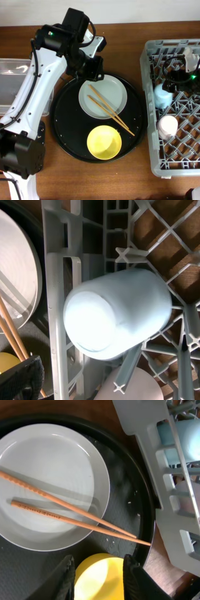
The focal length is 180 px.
1. Tell me how far into the scene the dishwasher rack at column 55, row 283 sits, measured from the camera. Give it in metres. Answer in a sentence.
It's roughly 0.137 metres from the lens.
2. Sideways adjustment for the dishwasher rack at column 55, row 283? Give it in metres. Answer in a sentence.
My estimate is 0.048 metres left.
3. Report fingertip-to-blue cup at column 116, row 316 range. Give it in metres. Tell me briefly.
Approximately 0.034 metres.
4. In the end effector frame, what up/down move lines me up with the dishwasher rack at column 55, row 283? Give it in metres. Answer in a sentence.
You need 0.025 metres up.
